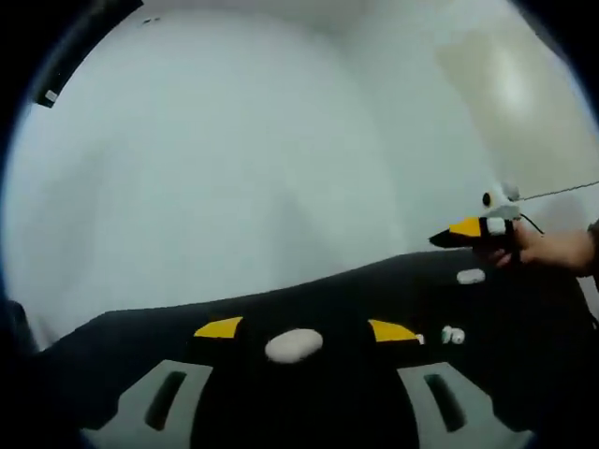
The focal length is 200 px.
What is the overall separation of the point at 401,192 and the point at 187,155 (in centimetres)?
86.1

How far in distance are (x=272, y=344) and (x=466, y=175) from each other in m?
0.799

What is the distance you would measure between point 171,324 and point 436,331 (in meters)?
0.432

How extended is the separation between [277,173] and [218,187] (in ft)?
0.642

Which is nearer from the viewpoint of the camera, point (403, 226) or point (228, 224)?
point (228, 224)

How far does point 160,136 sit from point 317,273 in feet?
2.284

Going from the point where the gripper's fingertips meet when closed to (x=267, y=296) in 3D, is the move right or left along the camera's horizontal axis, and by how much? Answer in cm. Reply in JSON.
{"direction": "left", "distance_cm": 9.7}

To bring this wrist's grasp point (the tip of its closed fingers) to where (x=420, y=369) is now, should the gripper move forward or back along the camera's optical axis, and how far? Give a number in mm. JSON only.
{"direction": "back", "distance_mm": 74}

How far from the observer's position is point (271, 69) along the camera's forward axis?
2.170ft

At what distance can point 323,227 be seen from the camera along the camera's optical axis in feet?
2.211

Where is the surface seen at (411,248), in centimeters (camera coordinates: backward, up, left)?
(-80.6, -8.2, -47.9)

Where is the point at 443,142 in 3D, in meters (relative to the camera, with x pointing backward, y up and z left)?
(-0.594, 0.350, -0.550)

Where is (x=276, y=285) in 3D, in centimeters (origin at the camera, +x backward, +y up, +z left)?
(-57.9, -16.8, 8.8)

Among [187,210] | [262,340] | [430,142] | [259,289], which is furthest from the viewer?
[430,142]

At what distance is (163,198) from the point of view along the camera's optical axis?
452 mm

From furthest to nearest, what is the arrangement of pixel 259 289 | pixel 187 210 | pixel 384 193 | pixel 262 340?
pixel 384 193 > pixel 259 289 > pixel 187 210 > pixel 262 340

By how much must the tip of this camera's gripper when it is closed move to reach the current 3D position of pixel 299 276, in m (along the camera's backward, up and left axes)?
(-0.492, -0.096, 0.018)

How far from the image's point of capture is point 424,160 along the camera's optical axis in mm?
689

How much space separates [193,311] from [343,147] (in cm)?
77.7

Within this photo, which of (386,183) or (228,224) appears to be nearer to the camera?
(228,224)

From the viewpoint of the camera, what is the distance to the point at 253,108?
1.996 feet

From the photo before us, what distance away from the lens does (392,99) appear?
2.435 ft

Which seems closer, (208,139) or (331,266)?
(208,139)

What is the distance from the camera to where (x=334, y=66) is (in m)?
0.832

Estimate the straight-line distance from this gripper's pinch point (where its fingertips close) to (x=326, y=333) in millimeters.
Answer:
143

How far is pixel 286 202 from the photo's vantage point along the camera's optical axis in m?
0.626

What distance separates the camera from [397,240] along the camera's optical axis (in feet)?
2.727
